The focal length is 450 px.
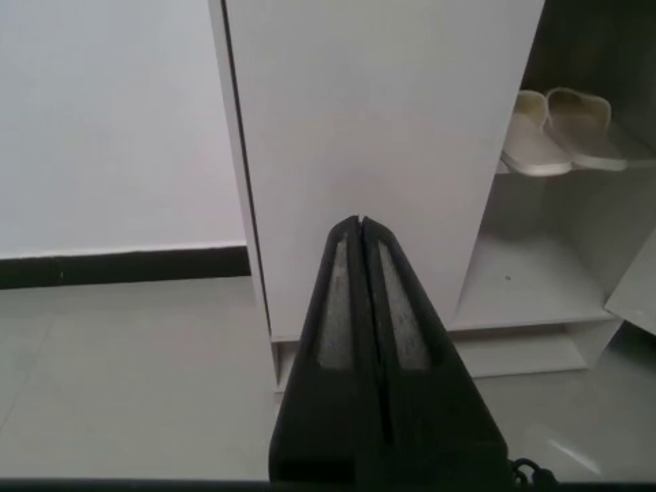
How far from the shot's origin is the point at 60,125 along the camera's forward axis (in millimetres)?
643

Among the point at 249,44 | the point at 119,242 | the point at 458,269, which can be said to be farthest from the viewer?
the point at 119,242

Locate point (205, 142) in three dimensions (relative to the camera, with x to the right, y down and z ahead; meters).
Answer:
(-0.184, -0.156, 0.679)

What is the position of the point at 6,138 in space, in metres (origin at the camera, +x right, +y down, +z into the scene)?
(-0.467, -0.156, 0.649)

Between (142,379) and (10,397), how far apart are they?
203 millimetres

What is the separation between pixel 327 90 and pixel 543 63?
0.461 meters

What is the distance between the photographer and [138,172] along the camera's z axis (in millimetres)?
702

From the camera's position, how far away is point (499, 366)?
706mm

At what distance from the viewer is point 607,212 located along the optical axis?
63.3cm

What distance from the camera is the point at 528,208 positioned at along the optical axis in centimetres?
77.7

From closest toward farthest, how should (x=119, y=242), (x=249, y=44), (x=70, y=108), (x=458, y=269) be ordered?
(x=249, y=44) → (x=458, y=269) → (x=70, y=108) → (x=119, y=242)

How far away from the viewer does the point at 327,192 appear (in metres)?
0.430

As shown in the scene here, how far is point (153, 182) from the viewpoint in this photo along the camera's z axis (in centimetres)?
71.5

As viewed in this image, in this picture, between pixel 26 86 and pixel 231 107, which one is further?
pixel 26 86

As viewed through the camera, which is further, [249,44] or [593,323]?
[593,323]

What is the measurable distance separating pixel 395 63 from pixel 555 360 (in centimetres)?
58.0

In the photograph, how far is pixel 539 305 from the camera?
0.638 meters

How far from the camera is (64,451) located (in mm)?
630

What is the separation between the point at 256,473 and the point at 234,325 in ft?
0.829

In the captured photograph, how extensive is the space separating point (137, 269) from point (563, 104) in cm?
72.7

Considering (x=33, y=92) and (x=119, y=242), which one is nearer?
(x=33, y=92)

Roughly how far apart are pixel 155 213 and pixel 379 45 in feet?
1.750

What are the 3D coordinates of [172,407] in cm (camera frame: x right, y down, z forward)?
(-23.4, 24.5, 67.3)
